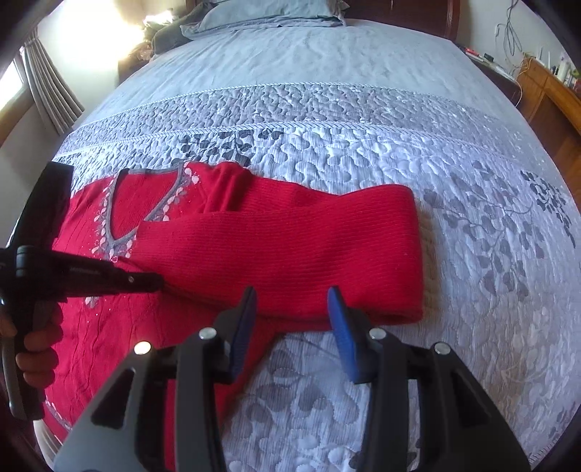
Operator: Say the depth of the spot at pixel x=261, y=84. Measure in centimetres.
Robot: Around 39.3 centimetres.
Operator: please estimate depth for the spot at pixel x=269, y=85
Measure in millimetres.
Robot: I'd say 387 millimetres.
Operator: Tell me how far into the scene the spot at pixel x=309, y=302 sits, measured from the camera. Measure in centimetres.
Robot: Depth: 16.8 centimetres.
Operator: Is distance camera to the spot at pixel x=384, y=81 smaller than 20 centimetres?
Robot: no
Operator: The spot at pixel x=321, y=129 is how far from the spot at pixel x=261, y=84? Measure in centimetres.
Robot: Just about 22.8 centimetres.
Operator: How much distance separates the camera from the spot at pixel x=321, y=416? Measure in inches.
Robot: I'd estimate 5.1 inches.
